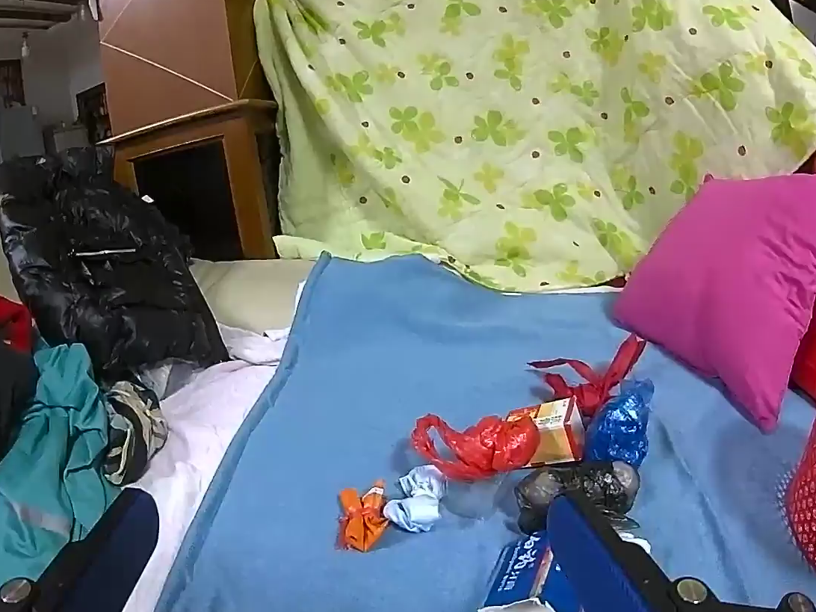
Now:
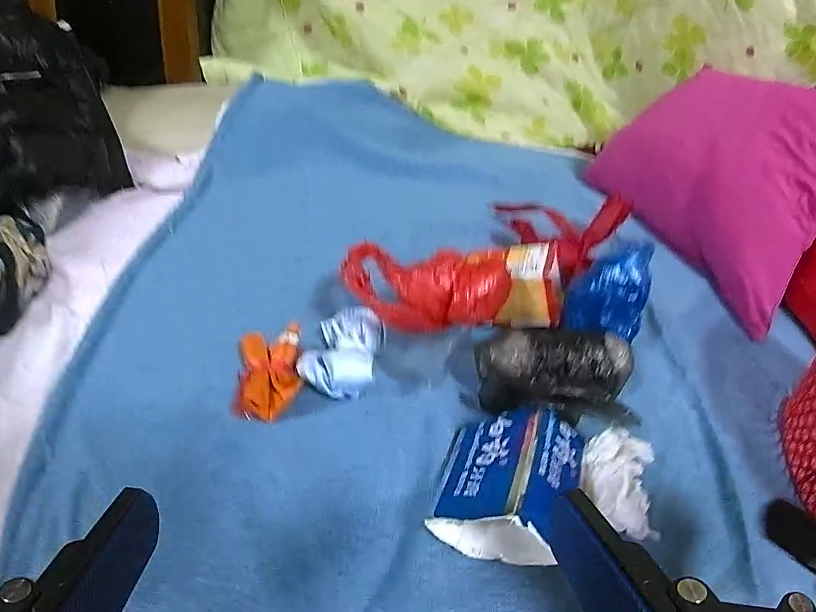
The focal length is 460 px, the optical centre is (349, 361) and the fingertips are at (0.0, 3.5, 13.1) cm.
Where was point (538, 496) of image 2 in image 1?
[556, 585]
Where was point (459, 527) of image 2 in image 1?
out of view
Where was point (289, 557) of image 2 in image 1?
out of view
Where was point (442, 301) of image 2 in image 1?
[487, 456]
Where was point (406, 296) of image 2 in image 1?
[461, 454]
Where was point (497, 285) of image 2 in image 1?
[528, 438]
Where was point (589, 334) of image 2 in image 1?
[600, 465]
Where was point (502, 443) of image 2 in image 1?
[532, 553]
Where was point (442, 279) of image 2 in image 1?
[486, 440]
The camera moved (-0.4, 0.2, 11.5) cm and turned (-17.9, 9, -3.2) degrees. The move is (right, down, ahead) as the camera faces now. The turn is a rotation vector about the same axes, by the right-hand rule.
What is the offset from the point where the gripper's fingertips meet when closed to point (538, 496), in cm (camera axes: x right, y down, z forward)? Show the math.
Same point in image 1: (556, 585)
Lens distortion: too large to triangulate
Depth ~ 20.0 cm
Right of the camera ~ 9.0 cm
Down from the camera ~ 6.5 cm
Offset = (right, down, depth) - fingertips = (9.0, 6.5, 20.0) - (0.0, 3.5, 13.1) = (9.0, 3.0, 6.9) cm
Would closing now pinch that exact spot? no
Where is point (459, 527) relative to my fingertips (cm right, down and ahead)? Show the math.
Same point in image 1: out of view, so can't triangulate
Depth ~ 22.0 cm
Right of the camera ~ 5.6 cm
Down from the camera ~ 8.5 cm
Offset = (right, down, depth) - fingertips = (5.6, 8.5, 22.0) - (0.0, 3.5, 13.1) = (5.6, 5.0, 8.9) cm
Would closing now pinch that exact spot? no
